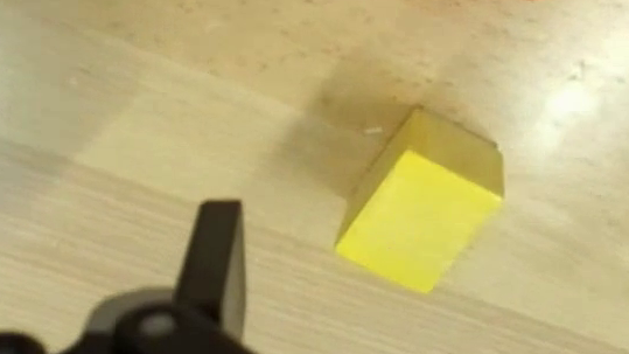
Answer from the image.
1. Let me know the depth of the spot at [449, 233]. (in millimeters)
242mm, roughly.
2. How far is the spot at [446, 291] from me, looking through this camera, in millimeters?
It's 298mm away.
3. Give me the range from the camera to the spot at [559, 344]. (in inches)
About 12.3in from the camera.
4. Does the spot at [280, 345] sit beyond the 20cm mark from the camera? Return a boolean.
true
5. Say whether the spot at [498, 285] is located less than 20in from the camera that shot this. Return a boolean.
true
